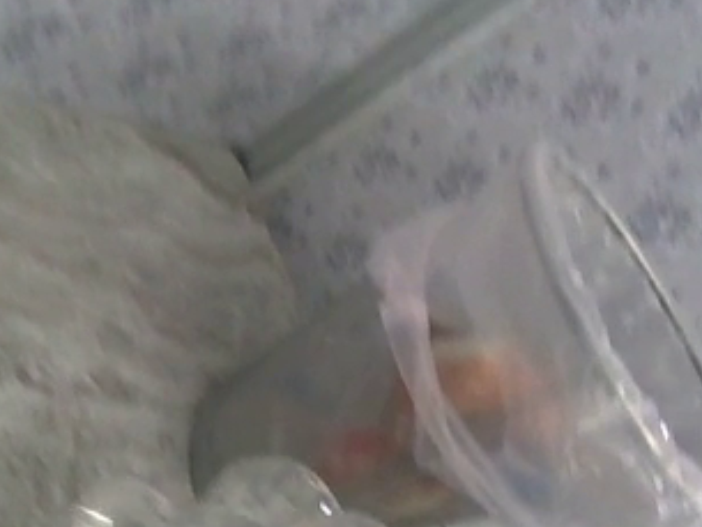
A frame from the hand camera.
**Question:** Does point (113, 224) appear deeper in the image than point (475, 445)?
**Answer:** Yes

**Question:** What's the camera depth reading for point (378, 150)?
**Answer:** 86.3 centimetres

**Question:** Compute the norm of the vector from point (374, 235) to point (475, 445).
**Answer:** 41.7 centimetres

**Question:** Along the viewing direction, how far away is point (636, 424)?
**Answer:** 42.0 centimetres

